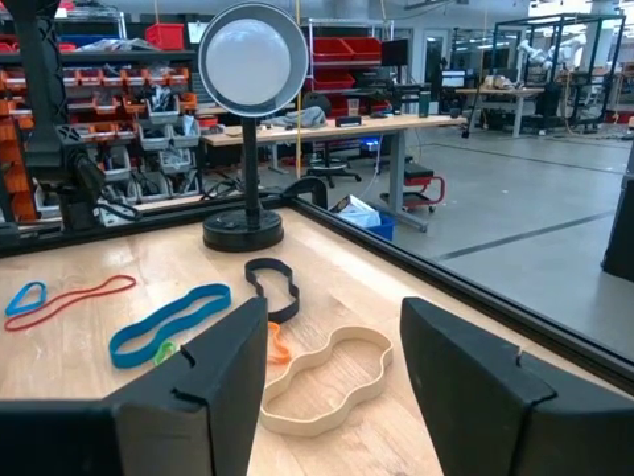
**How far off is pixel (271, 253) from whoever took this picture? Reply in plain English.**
Pixel (271, 253) has a depth from the camera of 61.4 centimeters.

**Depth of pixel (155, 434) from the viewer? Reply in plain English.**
Pixel (155, 434) appears at a camera distance of 4.1 centimeters.

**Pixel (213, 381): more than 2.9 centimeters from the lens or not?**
yep

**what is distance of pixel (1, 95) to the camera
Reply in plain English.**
In camera coordinates, pixel (1, 95) has a depth of 204.3 centimeters.

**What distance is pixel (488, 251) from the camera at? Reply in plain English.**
Pixel (488, 251) has a depth from the camera of 256.9 centimeters.

